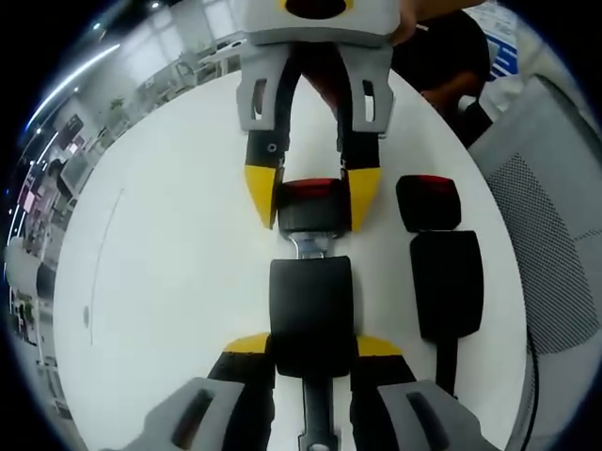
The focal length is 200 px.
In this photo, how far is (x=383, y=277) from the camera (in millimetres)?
138

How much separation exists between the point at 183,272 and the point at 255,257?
0.247 feet

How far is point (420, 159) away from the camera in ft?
0.589

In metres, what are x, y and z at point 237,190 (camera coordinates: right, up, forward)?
(-0.072, 0.048, 0.187)

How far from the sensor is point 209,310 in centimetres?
14.2

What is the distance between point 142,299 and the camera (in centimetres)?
15.1

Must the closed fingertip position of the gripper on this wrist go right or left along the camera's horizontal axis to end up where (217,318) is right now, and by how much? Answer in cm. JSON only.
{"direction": "left", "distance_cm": 7.7}

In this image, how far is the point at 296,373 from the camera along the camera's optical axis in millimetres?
92

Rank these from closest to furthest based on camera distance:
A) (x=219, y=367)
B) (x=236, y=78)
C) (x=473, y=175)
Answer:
(x=219, y=367) < (x=473, y=175) < (x=236, y=78)

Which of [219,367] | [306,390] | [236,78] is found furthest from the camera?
[236,78]

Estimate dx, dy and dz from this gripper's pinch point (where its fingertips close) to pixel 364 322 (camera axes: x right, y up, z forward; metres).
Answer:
(0.035, -0.001, 0.012)

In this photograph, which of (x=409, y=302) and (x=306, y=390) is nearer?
(x=306, y=390)

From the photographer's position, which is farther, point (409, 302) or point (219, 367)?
point (409, 302)

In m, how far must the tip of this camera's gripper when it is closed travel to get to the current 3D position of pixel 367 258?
0.066

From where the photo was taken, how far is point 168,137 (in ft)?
0.888

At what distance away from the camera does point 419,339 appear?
0.116 meters

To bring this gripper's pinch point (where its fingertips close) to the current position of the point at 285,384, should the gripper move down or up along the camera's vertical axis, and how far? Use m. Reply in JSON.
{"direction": "down", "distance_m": 0.047}

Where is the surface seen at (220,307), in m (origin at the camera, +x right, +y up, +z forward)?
(-0.071, -0.056, 0.142)

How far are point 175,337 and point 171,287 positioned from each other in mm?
49

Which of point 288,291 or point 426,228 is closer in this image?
point 288,291

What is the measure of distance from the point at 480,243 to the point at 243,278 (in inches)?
8.42

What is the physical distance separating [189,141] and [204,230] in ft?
0.605

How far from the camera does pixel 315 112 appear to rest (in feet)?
0.749

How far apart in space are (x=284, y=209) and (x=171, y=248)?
130 millimetres

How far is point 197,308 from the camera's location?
143 mm

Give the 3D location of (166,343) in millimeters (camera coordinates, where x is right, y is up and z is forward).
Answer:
(-132, -98, 131)

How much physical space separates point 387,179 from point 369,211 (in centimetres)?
4.2
